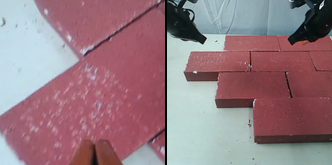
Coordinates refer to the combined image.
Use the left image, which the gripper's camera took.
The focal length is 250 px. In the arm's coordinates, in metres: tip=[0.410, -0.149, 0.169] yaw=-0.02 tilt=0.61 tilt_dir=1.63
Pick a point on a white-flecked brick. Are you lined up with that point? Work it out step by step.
White-flecked brick: pixel (97, 105)
Where the gripper would land if it went straight down: (99, 157)
Offset right in the image ≈ -0.003 m
Offset up in the image ≈ 0.054 m
Image right, in the arm's axes = (cos(yaw), sin(yaw)) = (cos(-0.02), sin(-0.02)) = (1.000, -0.020)
Image up, in the arm's axes = (-sin(yaw), cos(yaw)) = (0.020, 1.000)
Move = offset right × image right + offset up × image up = -0.003 × (1.000, -0.020) + 0.054 × (0.020, 1.000) = (-0.002, 0.054) m
Target = tip + move = (0.410, -0.149) + (-0.002, 0.054) = (0.408, -0.095) m
Length of the move = √((-0.002)² + 0.054²) = 0.054 m
Lined up (within 0.02 m)? 0.054 ≥ 0.02, so no
